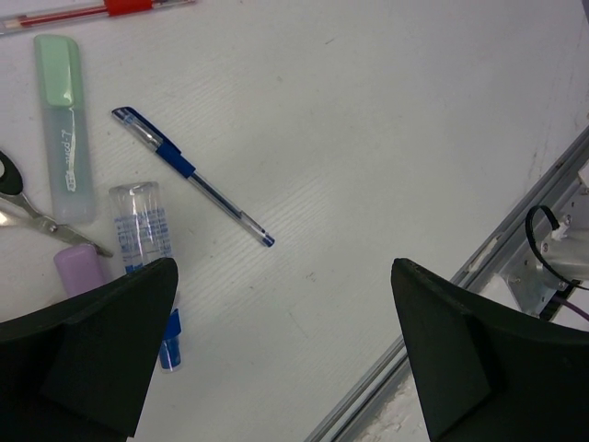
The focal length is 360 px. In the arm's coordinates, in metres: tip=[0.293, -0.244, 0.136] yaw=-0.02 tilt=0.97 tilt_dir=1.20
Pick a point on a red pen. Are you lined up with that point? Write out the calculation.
Red pen: pixel (35, 17)
Where the gripper would land if lowered straight down: (210, 247)
Error right in the picture: about -0.110 m
Error up in the picture: about 0.147 m
Picture right, in the arm's axes = (cos(yaw), sin(yaw)) = (cos(-0.02), sin(-0.02)) = (1.000, -0.020)
Picture up, in the arm's axes = (-sin(yaw), cos(yaw)) = (0.020, 1.000)
Move = error right * picture right + error up * picture up = -0.110 * (1.000, -0.020) + 0.147 * (0.020, 1.000) = (-0.107, 0.149) m
New position = tip + move = (0.293, -0.244) + (-0.107, 0.149) = (0.186, -0.095) m
Distance to move = sqrt((-0.107)^2 + 0.149^2) = 0.183 m
Lined up (within 0.02 m)? 0.183 >= 0.02, so no
